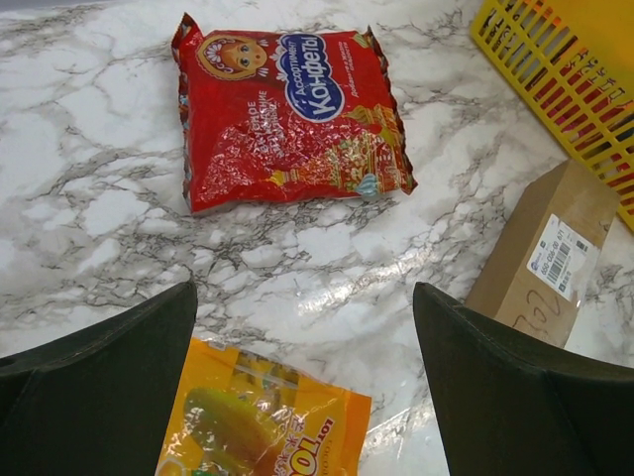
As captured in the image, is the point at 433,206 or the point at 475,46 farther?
the point at 475,46

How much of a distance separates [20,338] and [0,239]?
0.294 feet

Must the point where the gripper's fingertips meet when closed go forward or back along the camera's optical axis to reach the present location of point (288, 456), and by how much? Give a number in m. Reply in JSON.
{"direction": "forward", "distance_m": 0.122}

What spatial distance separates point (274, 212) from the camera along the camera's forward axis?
40.1cm

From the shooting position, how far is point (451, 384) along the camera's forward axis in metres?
0.108

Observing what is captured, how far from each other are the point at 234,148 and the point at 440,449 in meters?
0.346

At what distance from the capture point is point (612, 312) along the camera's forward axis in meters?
0.462

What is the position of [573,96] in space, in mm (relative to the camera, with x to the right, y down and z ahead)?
(311, -179, 470)

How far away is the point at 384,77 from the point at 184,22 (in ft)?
0.733

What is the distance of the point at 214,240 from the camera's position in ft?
1.238

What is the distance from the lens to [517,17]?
0.476 meters

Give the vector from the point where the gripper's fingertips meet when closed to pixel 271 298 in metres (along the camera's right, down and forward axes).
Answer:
(-0.039, 0.035, 0.224)

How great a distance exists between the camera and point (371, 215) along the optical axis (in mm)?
427

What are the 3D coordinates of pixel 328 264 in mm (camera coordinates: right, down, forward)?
(9, 22, 397)

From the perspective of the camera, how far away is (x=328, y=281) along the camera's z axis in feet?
1.284

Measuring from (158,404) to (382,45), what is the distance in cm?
52.1

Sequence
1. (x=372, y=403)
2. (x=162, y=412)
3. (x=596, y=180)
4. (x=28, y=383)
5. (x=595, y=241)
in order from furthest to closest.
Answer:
1. (x=596, y=180)
2. (x=595, y=241)
3. (x=372, y=403)
4. (x=162, y=412)
5. (x=28, y=383)

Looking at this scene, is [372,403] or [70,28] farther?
[70,28]

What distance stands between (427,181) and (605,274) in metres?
0.255

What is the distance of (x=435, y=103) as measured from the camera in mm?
500

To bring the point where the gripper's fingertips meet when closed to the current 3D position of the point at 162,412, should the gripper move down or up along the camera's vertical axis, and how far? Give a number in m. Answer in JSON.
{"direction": "down", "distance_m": 0.033}

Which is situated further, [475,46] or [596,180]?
[475,46]

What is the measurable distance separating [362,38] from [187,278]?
1.111ft

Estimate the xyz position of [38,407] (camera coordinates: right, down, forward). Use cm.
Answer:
(-4.9, 2.9, 6.7)

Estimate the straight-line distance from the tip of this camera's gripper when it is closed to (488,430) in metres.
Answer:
0.081

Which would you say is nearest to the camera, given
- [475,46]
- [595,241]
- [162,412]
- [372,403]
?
[162,412]

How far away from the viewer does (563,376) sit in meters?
0.061
